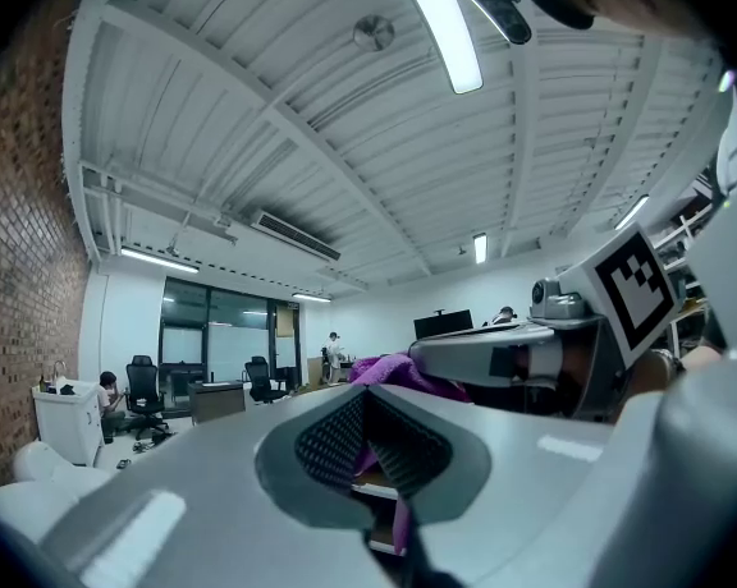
Relative to the camera, the spot at pixel 319,454 sits at a depth of seven centimetres.
The distance between the lens and the spot at pixel 323,426 is seven centimetres.
The spot at pixel 389,408 has a depth from the camera of nine centimetres.
The range from the camera to the spot at pixel 294,408 is eight centimetres.
